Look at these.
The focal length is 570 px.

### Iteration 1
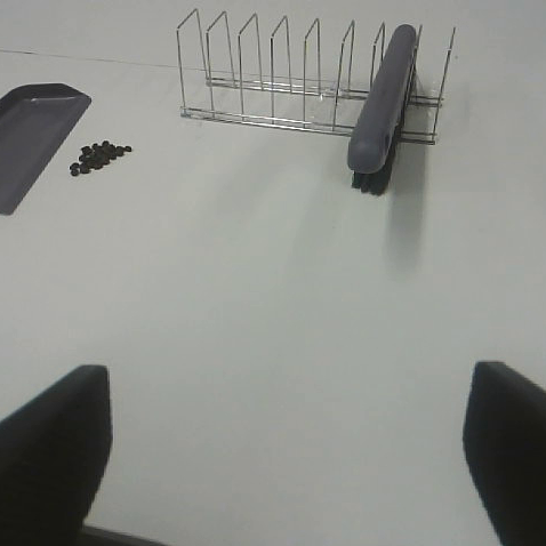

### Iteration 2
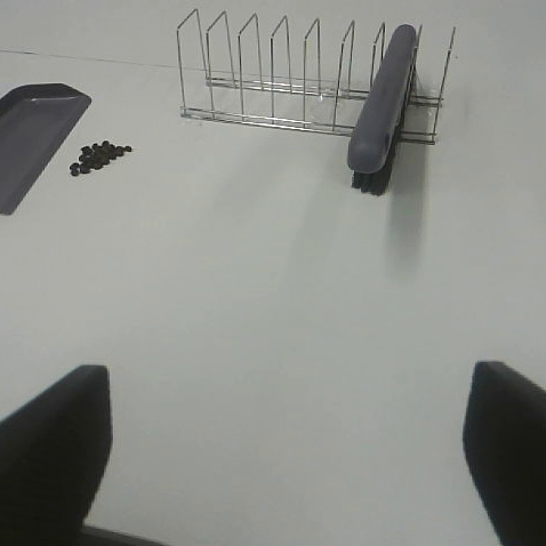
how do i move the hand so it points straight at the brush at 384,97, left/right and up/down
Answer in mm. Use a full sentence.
Depth aside, aligning with the brush at 384,97 needs a move of 92 mm to the right and 22 mm up.
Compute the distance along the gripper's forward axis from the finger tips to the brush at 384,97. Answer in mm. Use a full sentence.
Along the gripper's pointing direction, the brush at 384,97 lies ahead of the fingertips by 407 mm.
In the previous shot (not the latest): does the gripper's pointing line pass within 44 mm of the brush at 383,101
No
